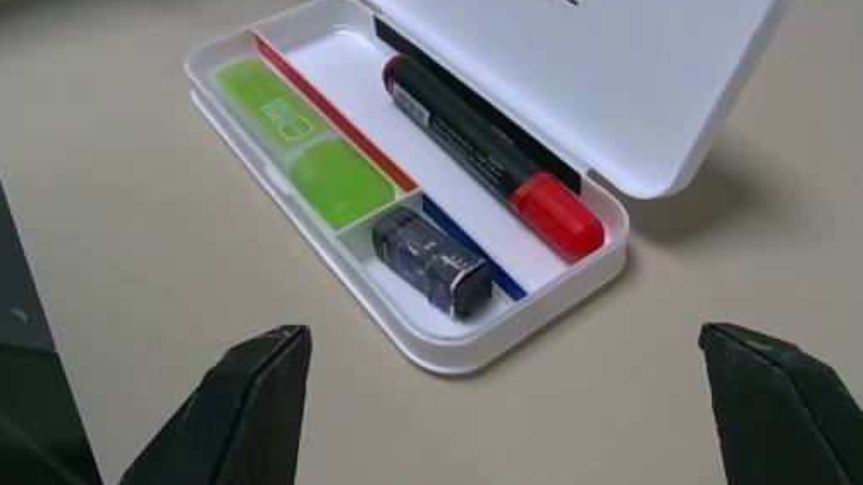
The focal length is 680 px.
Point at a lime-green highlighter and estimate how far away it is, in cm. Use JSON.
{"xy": [344, 186], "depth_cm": 23.7}
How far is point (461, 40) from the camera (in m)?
0.279
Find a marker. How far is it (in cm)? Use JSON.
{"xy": [538, 198], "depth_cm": 22.8}
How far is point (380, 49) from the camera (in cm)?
30.4
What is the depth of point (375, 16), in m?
0.300
